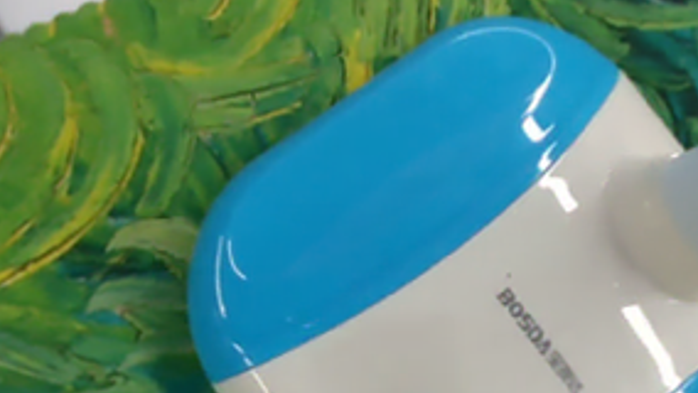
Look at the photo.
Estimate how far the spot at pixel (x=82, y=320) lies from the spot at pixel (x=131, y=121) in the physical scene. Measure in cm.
Roughly 5.7 centimeters.
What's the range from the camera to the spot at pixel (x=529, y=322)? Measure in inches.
Roughly 11.8 inches.
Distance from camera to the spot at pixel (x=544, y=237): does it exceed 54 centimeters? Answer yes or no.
No.
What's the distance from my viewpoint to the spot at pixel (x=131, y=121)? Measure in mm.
Roughly 316 millimeters.
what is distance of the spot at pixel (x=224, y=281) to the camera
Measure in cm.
Roughly 29.0 centimeters.
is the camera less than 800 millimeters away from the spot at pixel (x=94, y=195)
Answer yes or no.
Yes.
